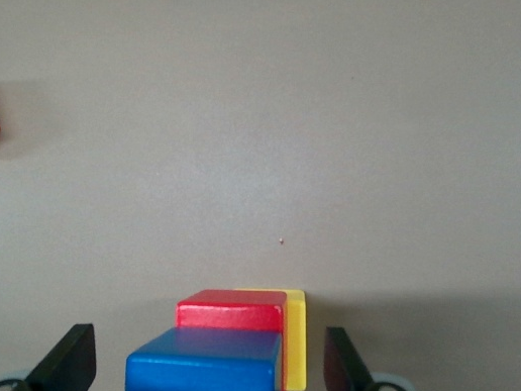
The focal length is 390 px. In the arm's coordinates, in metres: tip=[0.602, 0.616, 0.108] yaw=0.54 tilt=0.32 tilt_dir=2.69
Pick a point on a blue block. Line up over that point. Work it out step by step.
Blue block: at (198, 380)
Where the gripper would land: (214, 336)
Gap right in the picture ~ 0.005 m (measured parallel to the ground, though from here the point appears left of the landing spot)
Gap up in the picture ~ -0.005 m
Picture right, in the arm's axes = (cos(yaw), sin(yaw)) = (cos(0.54), sin(0.54)) = (0.858, 0.514)
Picture up, in the arm's axes = (-sin(yaw), cos(yaw)) = (-0.514, 0.858)
Move = gap right * picture right + gap up * picture up = 0.005 * (0.858, 0.514) + (-0.005) * (-0.514, 0.858) = (0.007, -0.002) m
Target = tip + move = (0.602, 0.616) + (0.007, -0.002) = (0.609, 0.614) m
Distance to move = sqrt(0.007**2 + (-0.002)**2) = 0.007 m
Lined up before moving (within 0.02 m)? 0.007 < 0.02, so yes
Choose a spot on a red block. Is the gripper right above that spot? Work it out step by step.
Red block: at (213, 308)
Where the gripper would land: (214, 336)
Gap right in the picture ~ -0.003 m
Gap up in the picture ~ 0.010 m
Picture right, in the arm's axes = (cos(yaw), sin(yaw)) = (cos(0.54), sin(0.54)) = (0.858, 0.514)
Picture up, in the arm's axes = (-sin(yaw), cos(yaw)) = (-0.514, 0.858)
Move = gap right * picture right + gap up * picture up = -0.003 * (0.858, 0.514) + 0.010 * (-0.514, 0.858) = (-0.008, 0.007) m
Target = tip + move = (0.602, 0.616) + (-0.008, 0.007) = (0.594, 0.623) m
Distance to move = sqrt((-0.008)**2 + 0.007**2) = 0.011 m
Lined up (within 0.02 m)? 0.011 < 0.02, so yes
